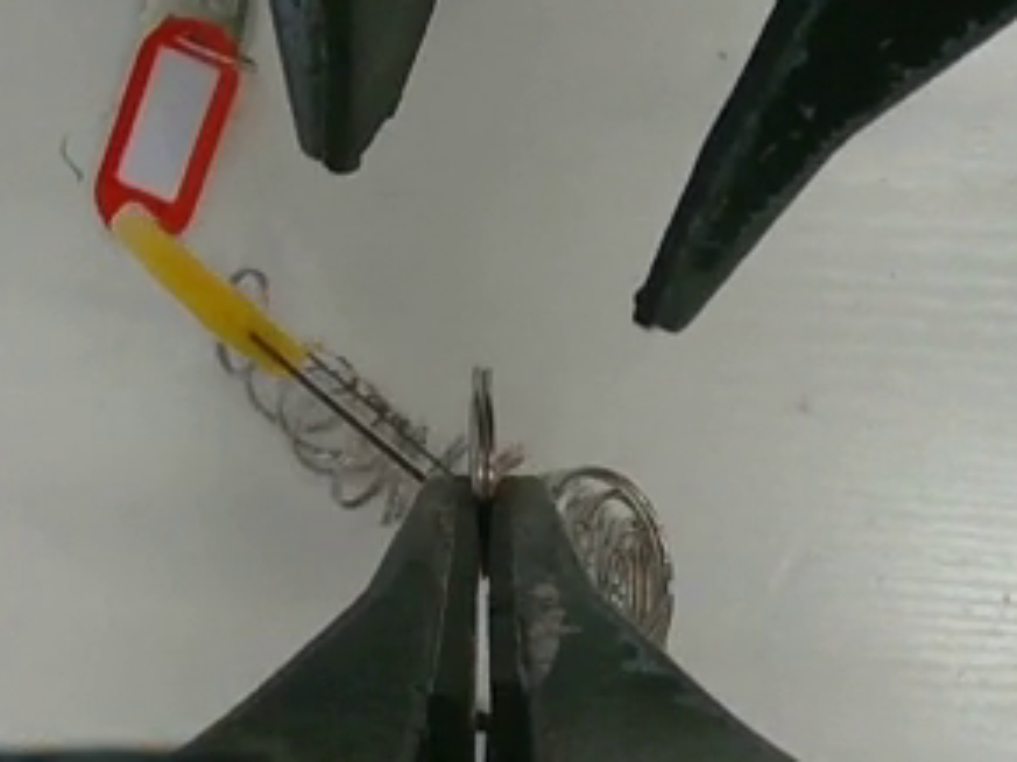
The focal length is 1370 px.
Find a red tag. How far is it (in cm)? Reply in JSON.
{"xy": [176, 103], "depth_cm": 28.2}
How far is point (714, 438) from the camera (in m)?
0.272
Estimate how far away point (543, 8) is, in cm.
27.0
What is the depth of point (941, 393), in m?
0.265
